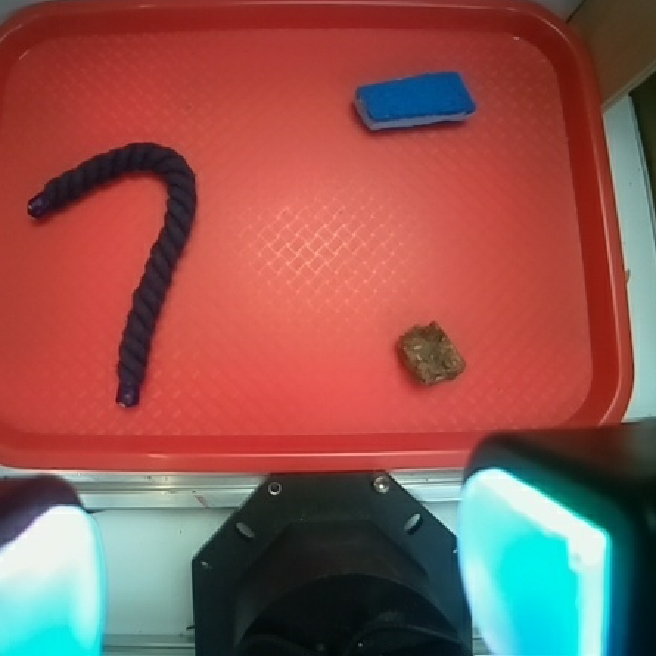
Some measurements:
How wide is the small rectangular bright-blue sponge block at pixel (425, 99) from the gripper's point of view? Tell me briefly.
Approximately 31 millimetres.
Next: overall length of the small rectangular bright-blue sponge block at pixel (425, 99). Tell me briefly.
Roughly 72 millimetres.
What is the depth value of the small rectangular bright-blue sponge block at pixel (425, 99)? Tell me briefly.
The depth is 300 millimetres.
